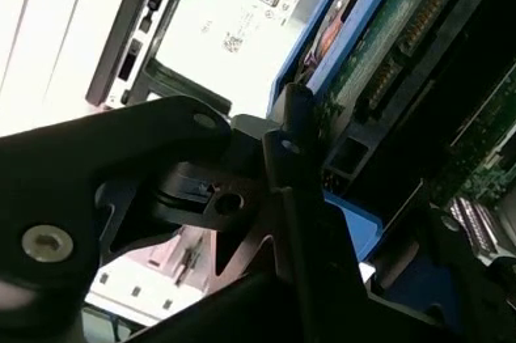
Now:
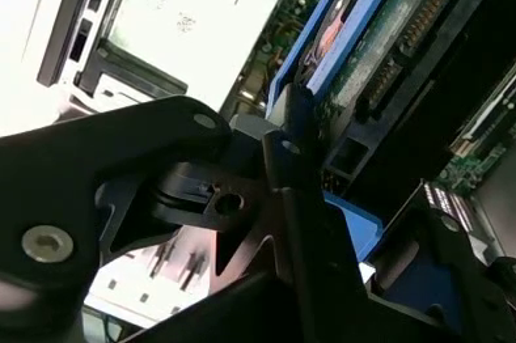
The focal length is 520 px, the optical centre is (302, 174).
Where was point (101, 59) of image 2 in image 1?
[149, 78]
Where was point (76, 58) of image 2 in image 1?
[125, 77]
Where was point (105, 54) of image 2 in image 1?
[152, 73]
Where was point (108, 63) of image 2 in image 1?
[155, 82]
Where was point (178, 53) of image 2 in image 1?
[224, 71]
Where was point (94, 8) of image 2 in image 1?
[145, 29]
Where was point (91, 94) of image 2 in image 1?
hidden
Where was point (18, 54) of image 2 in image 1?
[50, 66]
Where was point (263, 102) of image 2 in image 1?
hidden
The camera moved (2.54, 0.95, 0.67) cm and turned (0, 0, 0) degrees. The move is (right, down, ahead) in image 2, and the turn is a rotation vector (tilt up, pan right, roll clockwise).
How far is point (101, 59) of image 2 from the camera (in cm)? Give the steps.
Same point in image 1: (149, 78)
Lens distortion: small
Corrected for the turn = (149, 78) rotated by (0, 0, 0) degrees = (149, 78)
Parallax in x = 149 − 101 = 48 px
Pixels from centre = 149 − 302 = -153 px
Depth = (focal length × move right − pixels from centre × move ahead) ÷ parallax = (520 × 2.54 − (-153) × 0.67) ÷ 48 = (1320.8 − (-102.51)) ÷ 48 = 1423.31 ÷ 48 = 29.7 cm
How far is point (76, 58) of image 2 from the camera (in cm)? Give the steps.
Same point in image 1: (125, 77)
Lens distortion: small
Corrected for the turn = (125, 77) rotated by (0, 0, 0) degrees = (125, 77)
Parallax in x = 125 − 76 = 49 px
Pixels from centre = 125 − 302 = -177 px
Depth = (focal length × move right − pixels from centre × move ahead) ÷ parallax = (520 × 2.54 − (-177) × 0.67) ÷ 49 = (1320.8 − (-118.59)) ÷ 49 = 1439.39 ÷ 49 = 29.4 cm
